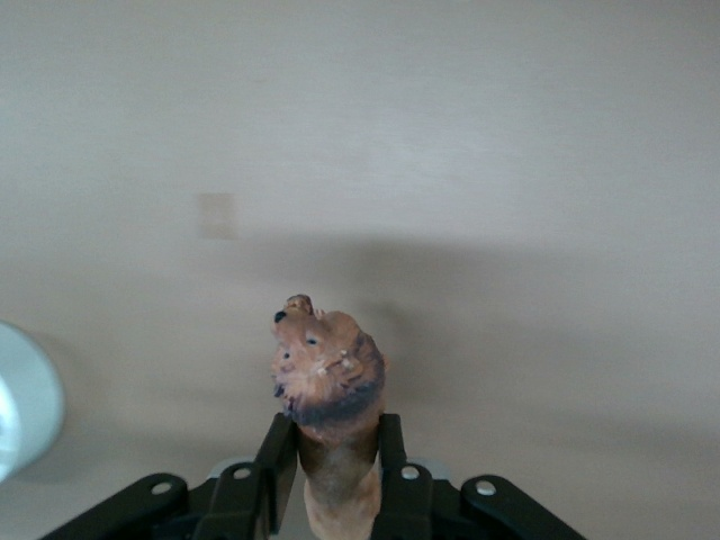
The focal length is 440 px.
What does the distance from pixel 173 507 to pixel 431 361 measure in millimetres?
197

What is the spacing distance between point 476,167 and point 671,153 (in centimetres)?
11.0

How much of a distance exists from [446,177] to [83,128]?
0.231m

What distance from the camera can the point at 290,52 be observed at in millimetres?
256

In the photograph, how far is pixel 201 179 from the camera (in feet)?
0.900

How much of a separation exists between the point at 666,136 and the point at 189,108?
0.282 metres

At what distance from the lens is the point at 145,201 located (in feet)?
0.918

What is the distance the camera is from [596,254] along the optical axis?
0.261 metres

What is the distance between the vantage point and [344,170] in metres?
0.266

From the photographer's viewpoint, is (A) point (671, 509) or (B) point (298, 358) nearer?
(B) point (298, 358)

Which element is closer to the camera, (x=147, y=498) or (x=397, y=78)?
(x=147, y=498)

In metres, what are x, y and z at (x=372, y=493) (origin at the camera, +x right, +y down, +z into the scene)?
(0.003, 0.077, 0.153)

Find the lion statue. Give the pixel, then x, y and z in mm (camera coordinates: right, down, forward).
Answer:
[326,388], at (-10, 31, 119)

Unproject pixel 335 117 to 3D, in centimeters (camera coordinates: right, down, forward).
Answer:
(-1.7, -9.4, 26.1)

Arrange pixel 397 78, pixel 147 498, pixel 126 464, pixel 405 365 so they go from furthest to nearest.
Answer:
1. pixel 126 464
2. pixel 405 365
3. pixel 397 78
4. pixel 147 498

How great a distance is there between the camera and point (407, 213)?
267mm

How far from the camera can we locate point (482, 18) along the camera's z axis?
9.62 inches

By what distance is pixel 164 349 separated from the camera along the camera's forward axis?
0.296 meters
